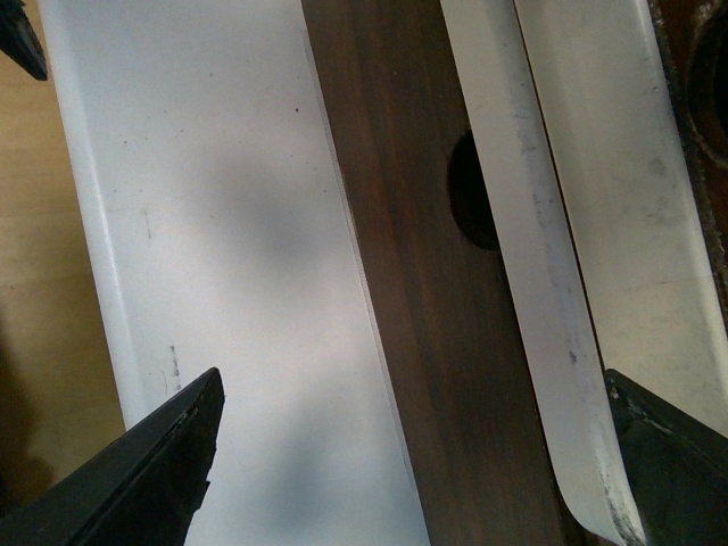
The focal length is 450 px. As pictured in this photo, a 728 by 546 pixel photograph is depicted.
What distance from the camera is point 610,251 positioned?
104 mm

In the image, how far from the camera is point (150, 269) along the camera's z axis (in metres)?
0.211

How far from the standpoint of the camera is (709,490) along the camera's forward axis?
7.2 centimetres

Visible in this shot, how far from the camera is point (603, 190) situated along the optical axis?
4.05 inches

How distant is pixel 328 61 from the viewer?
0.236m

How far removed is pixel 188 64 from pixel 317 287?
132 millimetres

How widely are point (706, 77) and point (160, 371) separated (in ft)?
0.712

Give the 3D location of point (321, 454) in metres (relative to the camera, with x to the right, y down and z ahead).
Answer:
(-0.022, 0.091, 0.232)

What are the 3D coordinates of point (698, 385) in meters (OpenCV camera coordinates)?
(0.071, 0.023, 0.096)

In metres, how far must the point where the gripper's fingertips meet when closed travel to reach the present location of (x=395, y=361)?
0.135

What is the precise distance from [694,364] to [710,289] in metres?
0.016

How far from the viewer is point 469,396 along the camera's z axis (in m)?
0.174

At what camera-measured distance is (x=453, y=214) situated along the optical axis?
0.161 meters

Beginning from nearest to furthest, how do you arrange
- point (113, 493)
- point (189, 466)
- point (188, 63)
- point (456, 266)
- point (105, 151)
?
point (113, 493), point (189, 466), point (456, 266), point (105, 151), point (188, 63)

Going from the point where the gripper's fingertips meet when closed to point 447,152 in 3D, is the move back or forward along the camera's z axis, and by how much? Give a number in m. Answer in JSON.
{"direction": "forward", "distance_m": 0.056}

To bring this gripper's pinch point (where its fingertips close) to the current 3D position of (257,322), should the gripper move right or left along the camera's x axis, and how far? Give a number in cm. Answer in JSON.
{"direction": "left", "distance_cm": 6.2}

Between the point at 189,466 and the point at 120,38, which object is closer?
the point at 189,466

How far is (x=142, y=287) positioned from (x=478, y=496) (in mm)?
173

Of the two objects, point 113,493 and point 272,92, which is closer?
point 113,493

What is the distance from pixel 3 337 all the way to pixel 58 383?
0.403 ft

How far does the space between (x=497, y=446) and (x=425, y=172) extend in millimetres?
104

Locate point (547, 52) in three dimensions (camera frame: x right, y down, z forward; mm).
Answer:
(41, -51, 101)

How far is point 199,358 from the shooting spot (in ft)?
0.702

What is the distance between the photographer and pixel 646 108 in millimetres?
95

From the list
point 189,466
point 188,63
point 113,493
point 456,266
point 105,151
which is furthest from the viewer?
point 188,63

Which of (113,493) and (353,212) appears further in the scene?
(353,212)

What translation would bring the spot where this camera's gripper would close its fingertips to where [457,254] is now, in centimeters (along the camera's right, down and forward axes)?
(2.6, -3.1, 6.3)
